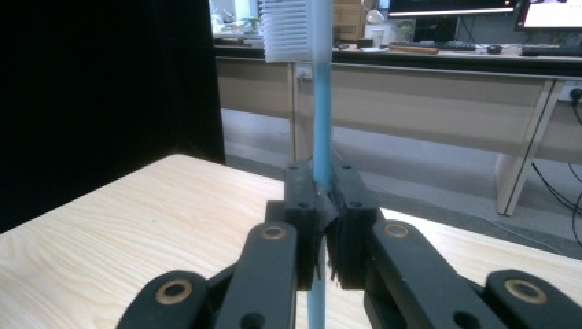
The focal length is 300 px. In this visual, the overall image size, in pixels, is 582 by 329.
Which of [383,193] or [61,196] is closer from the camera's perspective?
[61,196]

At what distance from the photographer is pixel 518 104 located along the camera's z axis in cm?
124.4

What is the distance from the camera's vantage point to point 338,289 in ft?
1.16

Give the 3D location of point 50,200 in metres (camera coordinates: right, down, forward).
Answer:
(-0.832, 0.126, 1.024)

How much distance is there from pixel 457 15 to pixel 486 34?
48.6 centimetres

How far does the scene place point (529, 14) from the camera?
135.4 centimetres

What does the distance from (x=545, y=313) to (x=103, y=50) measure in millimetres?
1389

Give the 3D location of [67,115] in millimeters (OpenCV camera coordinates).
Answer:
(-782, -171, 1040)

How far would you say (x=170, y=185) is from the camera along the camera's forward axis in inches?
22.87

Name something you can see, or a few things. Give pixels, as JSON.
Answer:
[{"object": "blue toothbrush", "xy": [320, 117]}]

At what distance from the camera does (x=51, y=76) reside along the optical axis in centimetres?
97.3

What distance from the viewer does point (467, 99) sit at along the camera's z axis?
4.357 ft

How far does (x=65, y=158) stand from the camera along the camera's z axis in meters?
1.05

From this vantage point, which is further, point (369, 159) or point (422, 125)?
point (369, 159)

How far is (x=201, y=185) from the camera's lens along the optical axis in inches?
22.75

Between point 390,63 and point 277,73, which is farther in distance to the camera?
point 277,73

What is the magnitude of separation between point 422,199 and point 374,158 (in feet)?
1.69

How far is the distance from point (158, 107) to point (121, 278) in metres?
1.18
